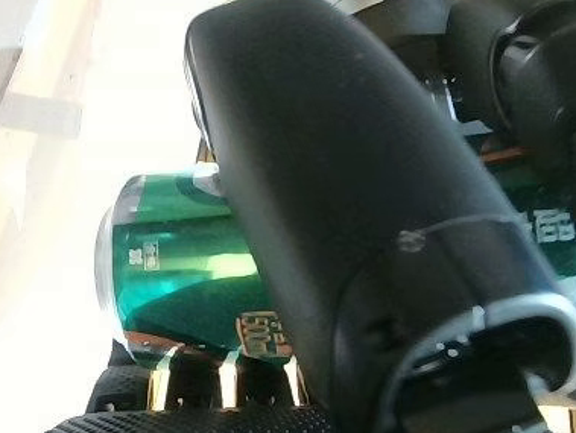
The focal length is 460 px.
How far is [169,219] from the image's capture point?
10.2 centimetres

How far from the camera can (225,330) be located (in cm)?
10.3

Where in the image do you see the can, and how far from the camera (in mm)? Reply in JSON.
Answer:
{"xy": [174, 268], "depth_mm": 100}

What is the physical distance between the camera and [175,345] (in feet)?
0.340

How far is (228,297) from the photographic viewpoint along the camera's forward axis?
10.2 centimetres

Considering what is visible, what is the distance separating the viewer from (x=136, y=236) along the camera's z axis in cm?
10.1

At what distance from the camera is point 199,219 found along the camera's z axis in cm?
10.2

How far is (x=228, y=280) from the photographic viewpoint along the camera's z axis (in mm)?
101

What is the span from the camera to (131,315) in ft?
0.332
